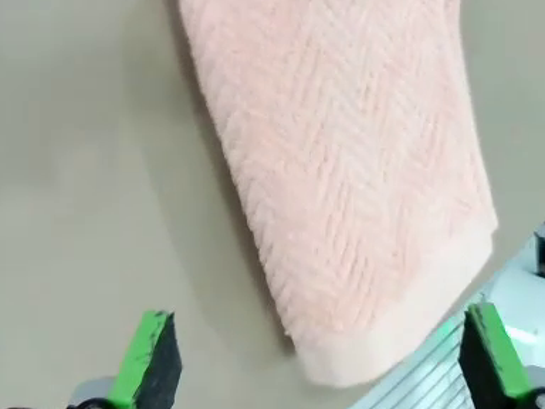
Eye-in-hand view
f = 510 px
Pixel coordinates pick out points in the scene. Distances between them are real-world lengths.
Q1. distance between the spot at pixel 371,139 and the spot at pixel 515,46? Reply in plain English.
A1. The distance separating the spot at pixel 371,139 and the spot at pixel 515,46 is roughly 12.4 inches.

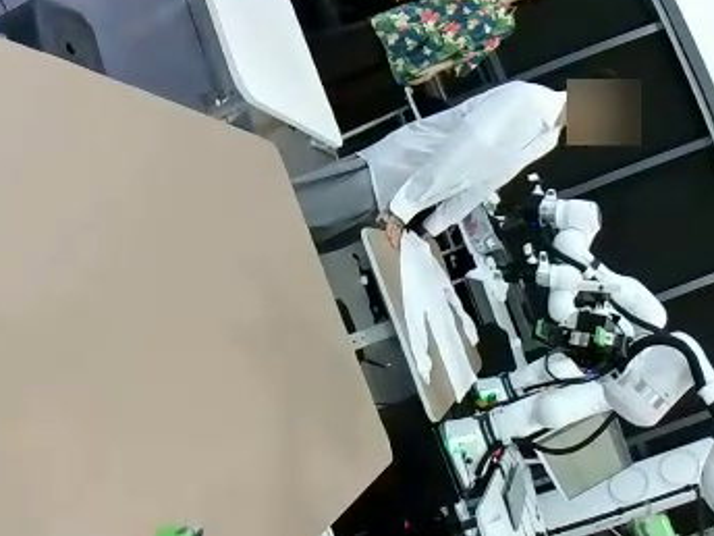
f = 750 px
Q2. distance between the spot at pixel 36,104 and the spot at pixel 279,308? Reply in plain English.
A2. The distance separating the spot at pixel 36,104 and the spot at pixel 279,308 is roughly 18.7 inches.

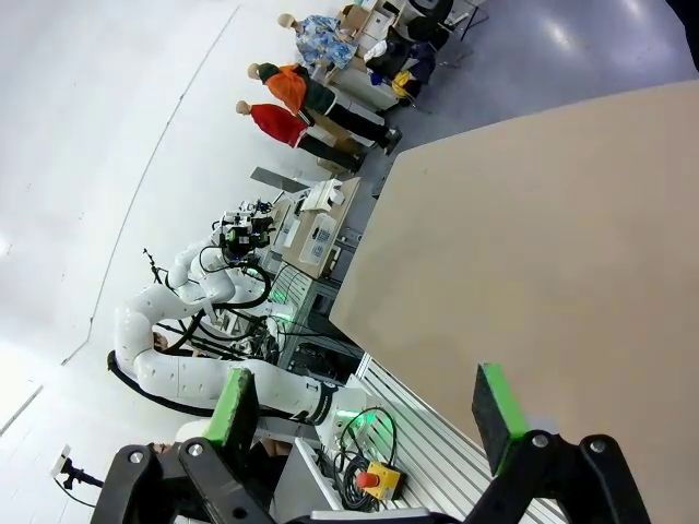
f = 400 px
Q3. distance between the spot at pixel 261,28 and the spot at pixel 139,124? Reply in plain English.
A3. The distance separating the spot at pixel 261,28 and the spot at pixel 139,124 is roughly 68.5 inches.

